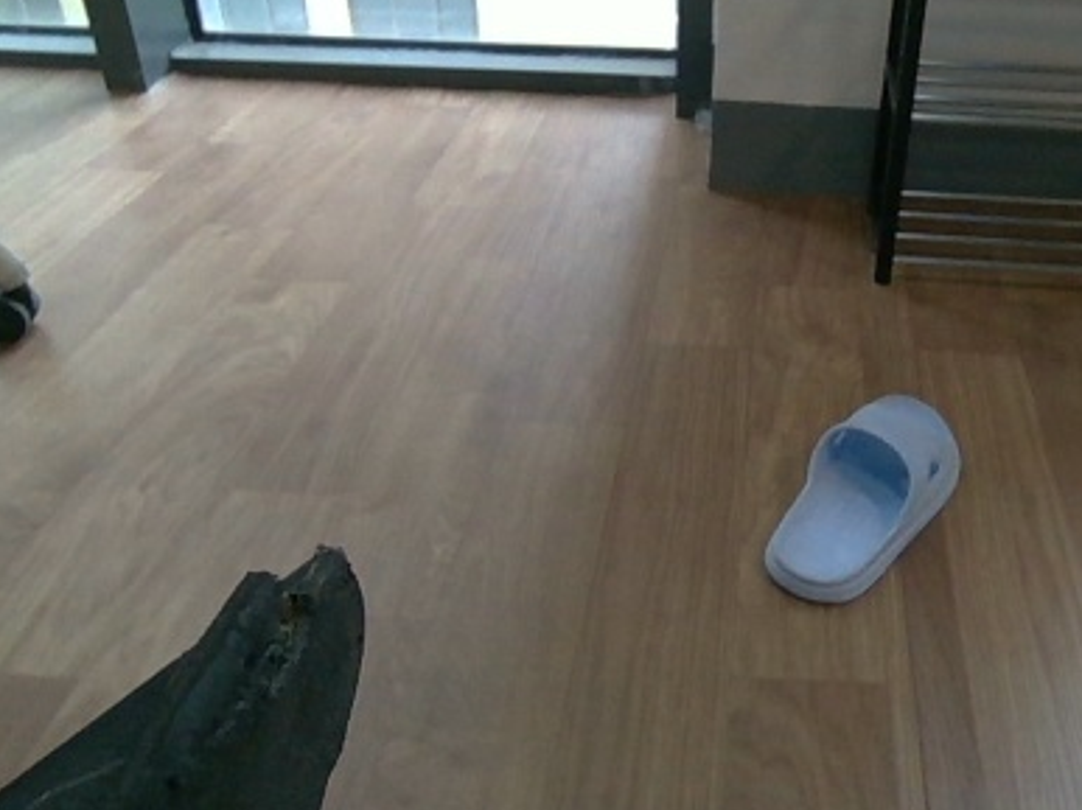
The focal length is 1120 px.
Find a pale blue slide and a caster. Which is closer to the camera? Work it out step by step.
Pale blue slide: pixel (884, 472), depth: about 86.5 cm
Caster: pixel (7, 312), depth: about 107.2 cm
Comparison: 86.5 < 107.2
Closer to the camera: pale blue slide
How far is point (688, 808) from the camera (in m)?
0.657
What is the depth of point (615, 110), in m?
1.603
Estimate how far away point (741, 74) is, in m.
1.294
